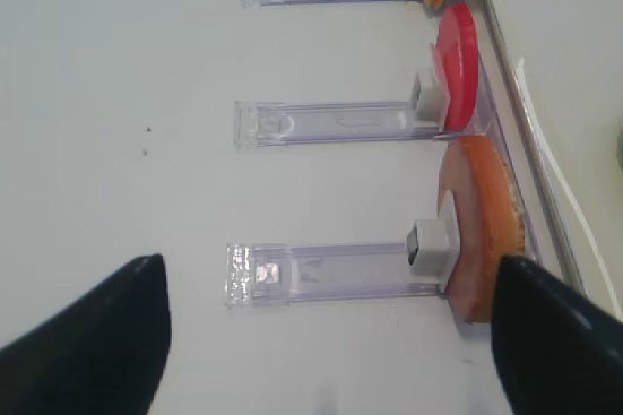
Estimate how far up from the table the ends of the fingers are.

~199 millimeters.

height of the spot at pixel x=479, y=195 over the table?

~92 millimeters.

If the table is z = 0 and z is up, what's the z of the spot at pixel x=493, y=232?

~92 millimeters.

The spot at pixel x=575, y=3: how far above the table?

~0 millimeters.

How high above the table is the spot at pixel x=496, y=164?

~95 millimeters.

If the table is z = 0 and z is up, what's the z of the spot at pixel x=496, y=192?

~96 millimeters.

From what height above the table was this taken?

~314 millimeters.

